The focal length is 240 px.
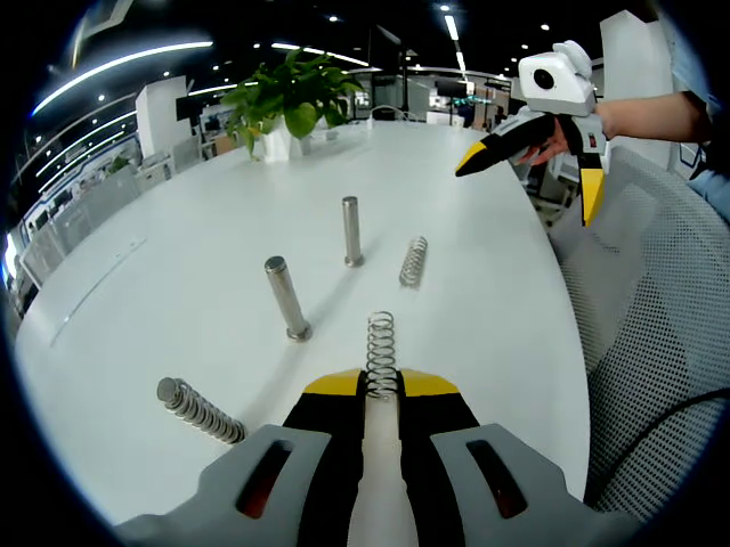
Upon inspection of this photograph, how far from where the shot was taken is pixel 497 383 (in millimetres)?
115

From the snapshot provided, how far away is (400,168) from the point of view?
448 millimetres

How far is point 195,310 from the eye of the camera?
0.159 meters

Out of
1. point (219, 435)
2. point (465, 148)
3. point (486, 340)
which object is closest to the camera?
point (219, 435)

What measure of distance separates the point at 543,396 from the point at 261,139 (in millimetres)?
702

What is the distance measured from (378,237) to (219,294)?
16.0 cm

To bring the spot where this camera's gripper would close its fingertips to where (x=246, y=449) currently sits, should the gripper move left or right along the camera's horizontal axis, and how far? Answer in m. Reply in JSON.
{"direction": "left", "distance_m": 0.040}

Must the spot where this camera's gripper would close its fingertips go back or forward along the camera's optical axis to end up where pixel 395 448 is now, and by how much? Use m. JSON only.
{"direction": "back", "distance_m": 0.024}

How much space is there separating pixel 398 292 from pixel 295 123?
478 mm

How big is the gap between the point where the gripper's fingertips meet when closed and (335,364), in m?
0.031

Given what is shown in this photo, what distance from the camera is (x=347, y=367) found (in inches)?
5.09

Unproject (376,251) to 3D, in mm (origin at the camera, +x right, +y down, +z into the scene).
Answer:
(1, -13, 220)

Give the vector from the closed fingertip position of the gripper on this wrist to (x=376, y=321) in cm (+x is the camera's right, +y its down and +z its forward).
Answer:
(-0.3, -2.2, 3.9)

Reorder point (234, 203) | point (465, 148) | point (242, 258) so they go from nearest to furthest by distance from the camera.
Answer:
point (242, 258) → point (234, 203) → point (465, 148)

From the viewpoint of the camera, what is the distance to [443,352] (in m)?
0.136

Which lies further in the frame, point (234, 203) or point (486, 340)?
point (234, 203)

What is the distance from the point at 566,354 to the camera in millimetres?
121

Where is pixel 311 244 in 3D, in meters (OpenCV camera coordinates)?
(-0.063, -0.021, 0.233)

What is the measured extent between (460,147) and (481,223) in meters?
0.562

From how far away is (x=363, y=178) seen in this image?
1.295 feet

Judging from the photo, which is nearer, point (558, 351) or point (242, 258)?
point (558, 351)

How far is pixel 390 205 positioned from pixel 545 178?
276.2cm

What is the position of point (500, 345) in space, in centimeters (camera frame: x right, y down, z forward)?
(8.0, 5.2, 13.6)

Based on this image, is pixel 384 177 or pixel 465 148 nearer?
pixel 384 177

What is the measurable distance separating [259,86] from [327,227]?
0.456m

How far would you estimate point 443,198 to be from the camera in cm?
32.2

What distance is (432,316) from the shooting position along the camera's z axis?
0.159 m
